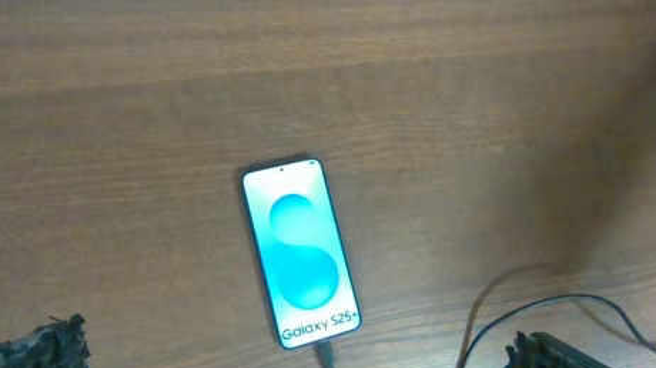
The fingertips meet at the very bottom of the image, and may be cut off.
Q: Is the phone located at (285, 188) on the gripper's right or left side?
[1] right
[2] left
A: 2
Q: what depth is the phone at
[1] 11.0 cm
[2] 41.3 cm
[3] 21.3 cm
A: 2
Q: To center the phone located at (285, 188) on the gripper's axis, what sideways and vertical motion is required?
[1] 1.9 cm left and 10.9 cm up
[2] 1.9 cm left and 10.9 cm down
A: 2
